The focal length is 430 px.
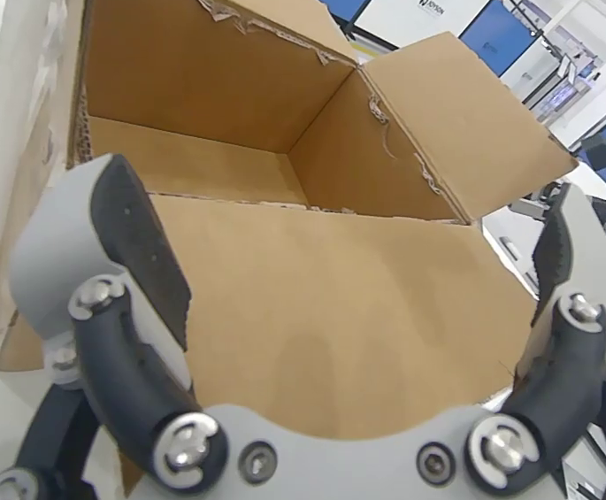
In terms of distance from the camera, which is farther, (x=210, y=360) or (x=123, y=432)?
(x=210, y=360)

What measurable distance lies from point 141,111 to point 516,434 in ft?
1.390

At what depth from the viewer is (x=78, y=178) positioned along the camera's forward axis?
0.320 feet

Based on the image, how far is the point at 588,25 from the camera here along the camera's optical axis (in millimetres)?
4978

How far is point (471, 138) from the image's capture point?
15.20 inches

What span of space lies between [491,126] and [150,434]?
1.322 ft

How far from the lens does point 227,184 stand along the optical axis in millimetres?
449

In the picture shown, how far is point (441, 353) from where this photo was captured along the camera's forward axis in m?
0.207

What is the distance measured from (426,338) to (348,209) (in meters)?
0.271

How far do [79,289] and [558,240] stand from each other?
10.4cm

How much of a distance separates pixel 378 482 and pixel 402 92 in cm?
42.2

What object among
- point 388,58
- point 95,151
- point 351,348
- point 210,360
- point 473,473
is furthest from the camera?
point 388,58

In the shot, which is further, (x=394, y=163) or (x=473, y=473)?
(x=394, y=163)

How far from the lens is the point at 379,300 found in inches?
8.13

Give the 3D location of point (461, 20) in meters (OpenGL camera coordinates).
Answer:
(1.530, 2.204, -3.659)

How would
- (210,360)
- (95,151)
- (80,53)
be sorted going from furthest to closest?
(95,151), (210,360), (80,53)

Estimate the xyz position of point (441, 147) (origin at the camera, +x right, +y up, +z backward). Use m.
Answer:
(0.134, 0.098, -0.391)

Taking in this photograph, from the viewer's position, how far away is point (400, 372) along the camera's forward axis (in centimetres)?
18.5

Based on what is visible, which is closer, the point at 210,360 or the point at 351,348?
the point at 210,360

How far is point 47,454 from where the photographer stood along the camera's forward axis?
8.3 cm

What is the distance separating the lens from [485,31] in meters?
3.851

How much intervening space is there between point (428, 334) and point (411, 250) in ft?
0.199

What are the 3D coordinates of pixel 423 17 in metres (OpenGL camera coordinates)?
(1.082, 2.095, -3.450)
